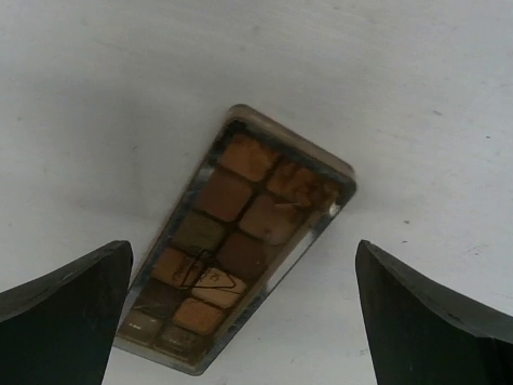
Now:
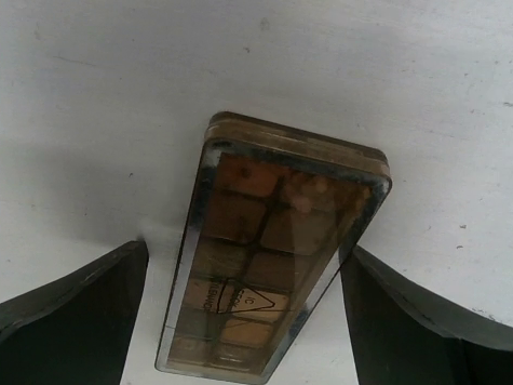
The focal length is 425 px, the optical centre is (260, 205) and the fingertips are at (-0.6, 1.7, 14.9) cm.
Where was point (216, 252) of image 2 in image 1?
[198, 226]
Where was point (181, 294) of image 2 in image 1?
[155, 263]
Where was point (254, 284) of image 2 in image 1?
[222, 263]
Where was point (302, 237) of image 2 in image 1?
[274, 225]
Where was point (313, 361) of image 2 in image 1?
[247, 356]
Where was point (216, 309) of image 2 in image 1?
[181, 282]
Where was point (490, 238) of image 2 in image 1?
[429, 240]
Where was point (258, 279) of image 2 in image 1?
[227, 259]
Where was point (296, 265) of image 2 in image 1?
[262, 252]
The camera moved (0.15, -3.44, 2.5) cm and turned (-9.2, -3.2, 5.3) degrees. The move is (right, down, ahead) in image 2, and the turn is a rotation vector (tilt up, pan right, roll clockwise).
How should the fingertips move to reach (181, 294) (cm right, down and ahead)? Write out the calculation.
In image 1: (155, 263)
Lens distortion: small
Without the rotation = (155, 263) rotated by (9.2, 3.2, -5.3) degrees = (183, 202)
Disparity in y = 202 - 294 = -92 px
Pixels from centre = 202 - 205 = -3 px
Depth = (focal length × move down - pixels from centre × move ahead) / disparity = (425 × (-3.44) - (-3) × 2.5) / (-92) = (-1462 - (-7.5)) / (-92) = -1454.5 / (-92) = 15.8 cm
Right of the camera = (x - centre x) × depth / focal length = (181 - 260) × 15.8 / 425 = -2.9 cm
Down from the camera = (y - centre y) × depth / focal length = (294 - 205) × 15.8 / 425 = 3.3 cm
Offset = (right, down, depth) - fingertips = (-2.9, 3.3, 15.8) - (-0.6, 1.7, 14.9) = (-2.3, 1.6, 0.9) cm
Would the fingertips close on that exact spot? maybe
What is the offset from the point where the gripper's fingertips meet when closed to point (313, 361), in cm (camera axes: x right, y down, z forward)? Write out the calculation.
In image 1: (247, 356)
Lens distortion: small
Without the rotation = (247, 356) rotated by (9.2, 3.2, -5.3) degrees = (281, 282)
Disparity in y = 282 - 361 = -79 px
Pixels from centre = 282 - 205 = 77 px
Depth = (focal length × move down - pixels from centre × move ahead) / disparity = (425 × (-3.44) - 77 × 2.5) / (-79) = (-1462 - 192.5) / (-79) = -1654.5 / (-79) = 20.9 cm
Right of the camera = (x - centre x) × depth / focal length = (313 - 260) × 20.9 / 425 = 2.6 cm
Down from the camera = (y - centre y) × depth / focal length = (361 - 205) × 20.9 / 425 = 7.7 cm
Offset = (right, down, depth) - fingertips = (2.6, 7.7, 20.9) - (-0.6, 1.7, 14.9) = (3.2, 6.0, 6.0) cm
Would the fingertips close on that exact spot? no
